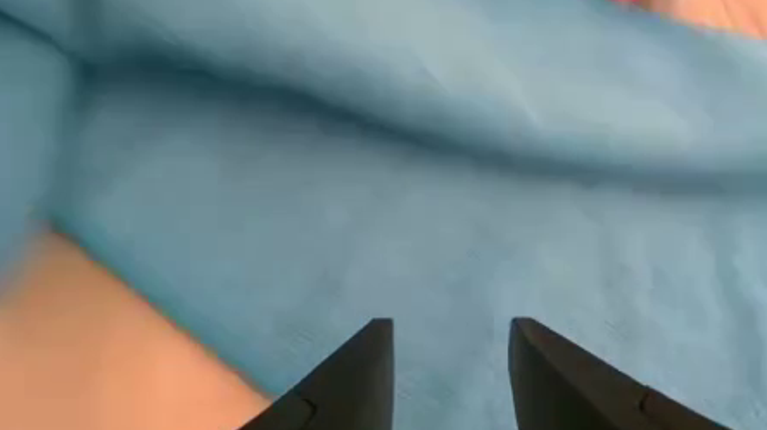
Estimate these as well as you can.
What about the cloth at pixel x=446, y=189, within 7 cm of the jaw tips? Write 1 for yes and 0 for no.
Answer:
0
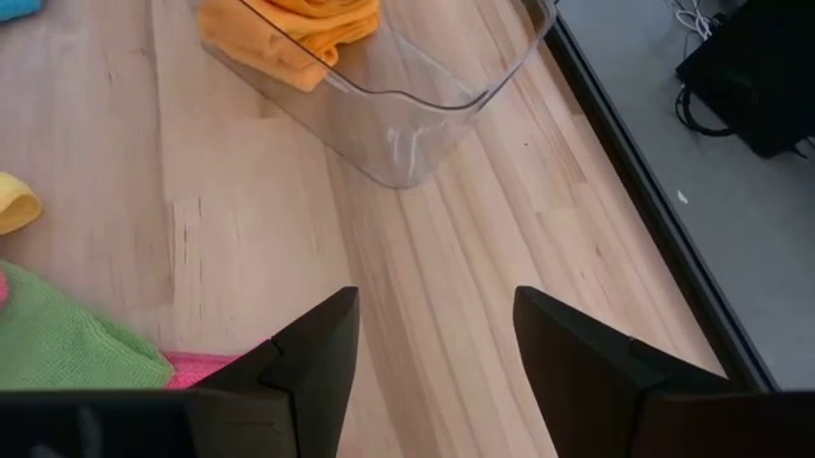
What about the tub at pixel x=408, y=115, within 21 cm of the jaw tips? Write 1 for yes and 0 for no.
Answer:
0
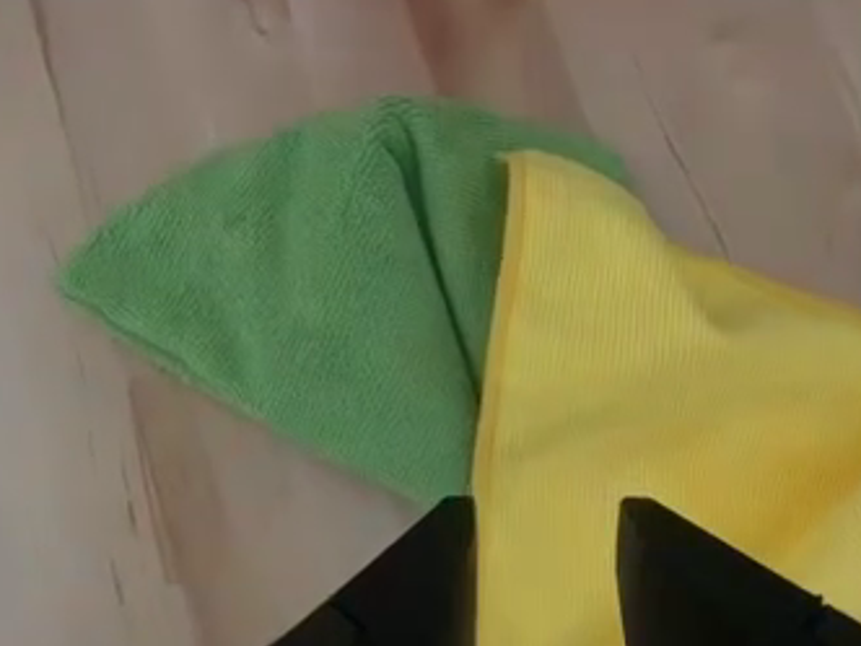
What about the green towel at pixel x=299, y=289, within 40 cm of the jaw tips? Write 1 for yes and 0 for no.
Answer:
1
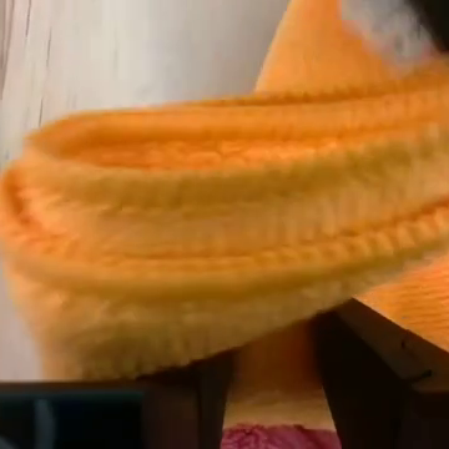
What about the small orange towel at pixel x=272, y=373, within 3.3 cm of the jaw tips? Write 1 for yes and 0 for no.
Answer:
1
